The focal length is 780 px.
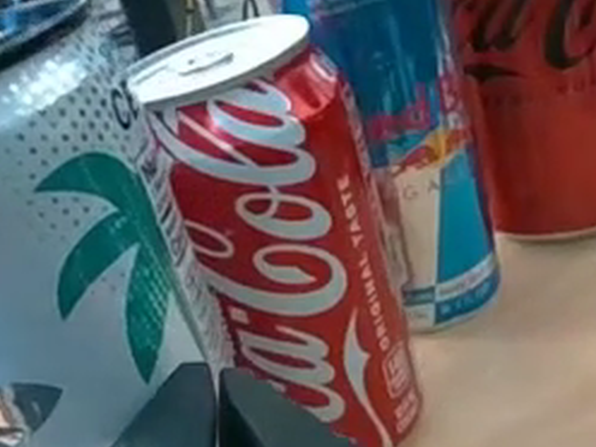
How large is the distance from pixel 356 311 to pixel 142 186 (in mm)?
104

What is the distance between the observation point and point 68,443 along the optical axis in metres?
0.106

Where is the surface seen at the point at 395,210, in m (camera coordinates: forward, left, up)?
(0.259, -0.029, 0.004)

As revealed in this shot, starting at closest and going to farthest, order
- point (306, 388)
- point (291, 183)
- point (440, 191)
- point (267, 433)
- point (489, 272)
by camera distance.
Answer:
point (267, 433) < point (291, 183) < point (306, 388) < point (440, 191) < point (489, 272)

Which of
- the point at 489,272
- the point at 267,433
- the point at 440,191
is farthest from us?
the point at 489,272

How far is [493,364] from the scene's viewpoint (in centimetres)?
26.1

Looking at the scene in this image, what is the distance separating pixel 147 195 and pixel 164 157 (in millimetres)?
69

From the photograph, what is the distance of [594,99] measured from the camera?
0.283 meters

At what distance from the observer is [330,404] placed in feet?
0.686

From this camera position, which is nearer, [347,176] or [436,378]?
[347,176]

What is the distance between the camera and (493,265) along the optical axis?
0.939 ft

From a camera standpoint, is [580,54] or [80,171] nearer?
[80,171]

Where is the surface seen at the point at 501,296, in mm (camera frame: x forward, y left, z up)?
(291, -69, -26)

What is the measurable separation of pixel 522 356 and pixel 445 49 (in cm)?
9.8

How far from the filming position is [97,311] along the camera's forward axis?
0.103 m

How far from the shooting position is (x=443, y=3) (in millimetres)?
243

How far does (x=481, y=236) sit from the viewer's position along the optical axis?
27.7 cm

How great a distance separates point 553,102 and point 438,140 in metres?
0.053

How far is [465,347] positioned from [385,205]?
55 millimetres

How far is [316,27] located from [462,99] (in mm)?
53

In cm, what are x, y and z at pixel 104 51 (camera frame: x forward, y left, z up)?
(10.9, 2.8, 2.4)

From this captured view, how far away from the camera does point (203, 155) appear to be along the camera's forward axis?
0.176 m

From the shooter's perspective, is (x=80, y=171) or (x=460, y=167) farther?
(x=460, y=167)
